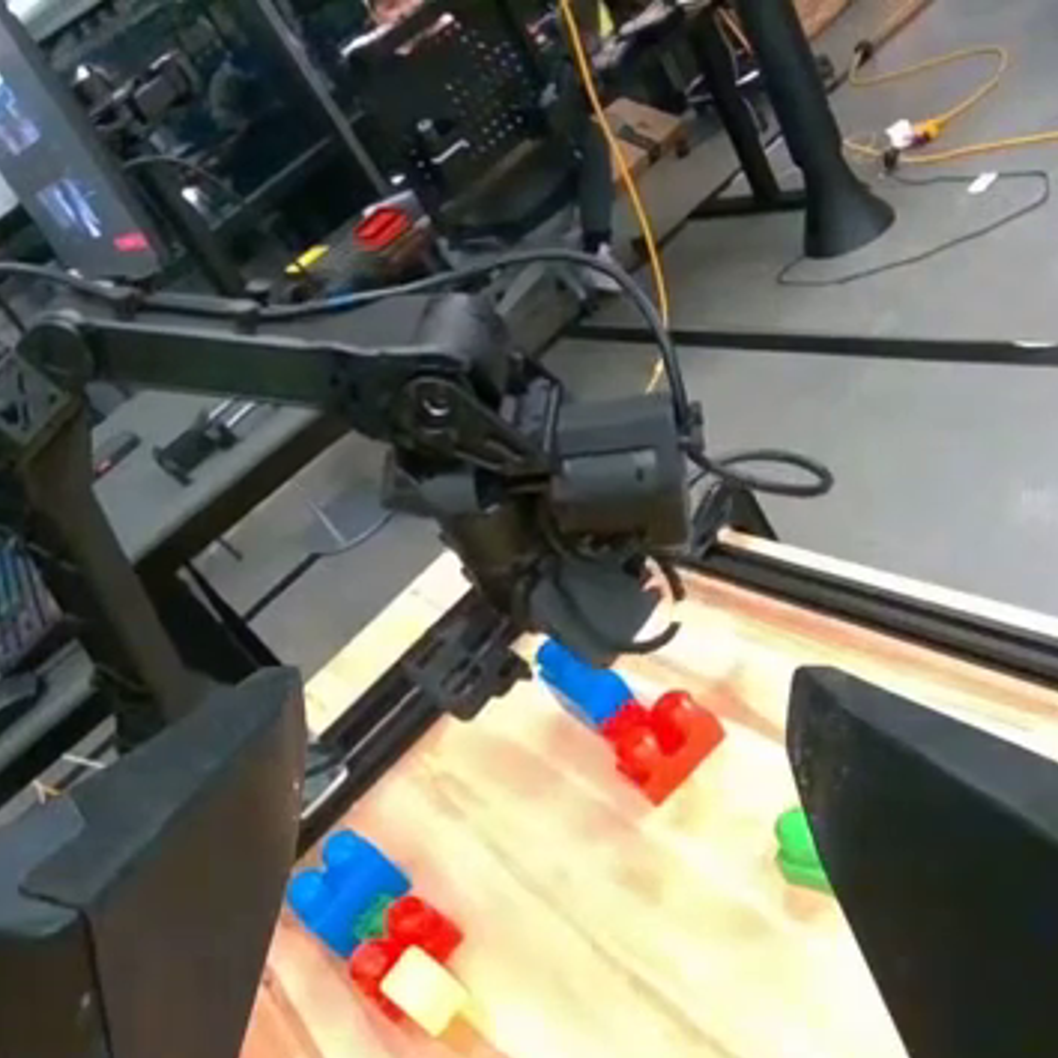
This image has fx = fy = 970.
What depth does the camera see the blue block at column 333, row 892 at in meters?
0.610 m or so.
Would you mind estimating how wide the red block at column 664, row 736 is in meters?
That'd be about 0.059 m.
